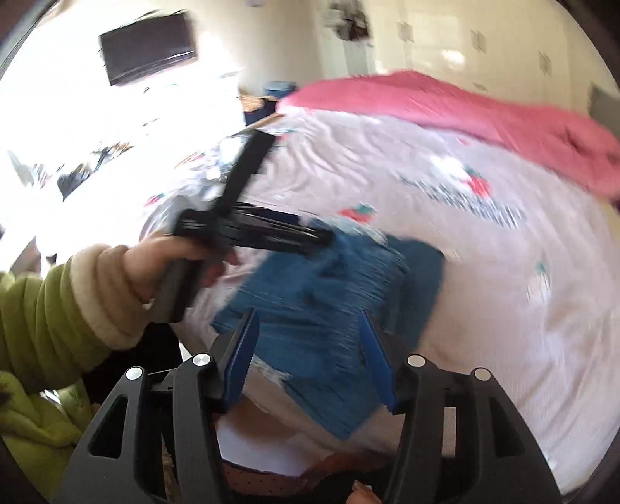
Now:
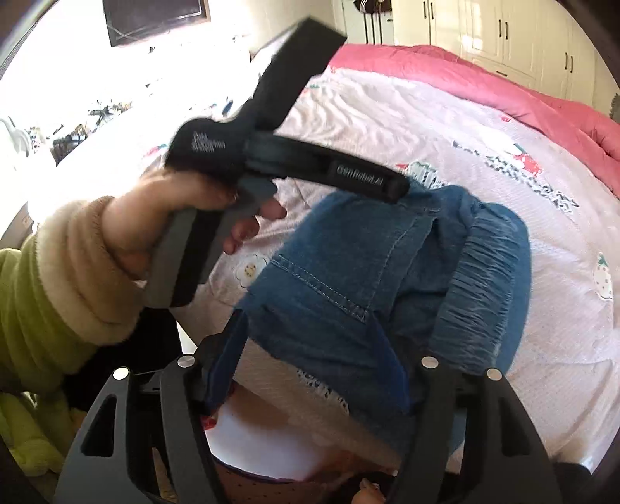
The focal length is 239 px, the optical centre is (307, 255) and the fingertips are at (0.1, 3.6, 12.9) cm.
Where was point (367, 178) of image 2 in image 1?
[291, 242]
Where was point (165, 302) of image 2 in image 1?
[166, 319]
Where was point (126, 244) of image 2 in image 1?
[140, 280]
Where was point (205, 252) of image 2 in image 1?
[189, 286]
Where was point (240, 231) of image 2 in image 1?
[213, 272]
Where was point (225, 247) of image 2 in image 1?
[203, 282]
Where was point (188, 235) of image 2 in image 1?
[181, 275]
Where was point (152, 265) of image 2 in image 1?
[157, 294]
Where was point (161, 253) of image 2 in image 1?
[164, 287]
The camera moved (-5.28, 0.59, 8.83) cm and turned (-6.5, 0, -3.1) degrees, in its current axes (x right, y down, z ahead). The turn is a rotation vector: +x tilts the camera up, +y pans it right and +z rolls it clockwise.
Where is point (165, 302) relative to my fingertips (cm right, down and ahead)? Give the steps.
Same point in image 1: (166, 319)
Lens distortion: too large to triangulate
Depth by eye: about 14.0 cm
Right of the camera: about -9.7 cm
Down from the camera: about 3.3 cm
Offset = (right, down, depth) - fingertips = (-9.7, 3.3, 14.0) - (0.1, 3.6, 12.9) = (-9.8, -0.3, 1.1) cm
Between the fingers? no
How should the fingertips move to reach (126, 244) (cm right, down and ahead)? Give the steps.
Same point in image 1: (140, 280)
Lens distortion: too large to triangulate
Depth by eye: about 11.2 cm
Right of the camera: about -10.9 cm
Down from the camera: about -0.6 cm
Offset = (right, down, depth) - fingertips = (-10.9, -0.6, 11.2) - (0.1, 3.6, 12.9) = (-11.0, -4.2, -1.7) cm
Between the fingers? no
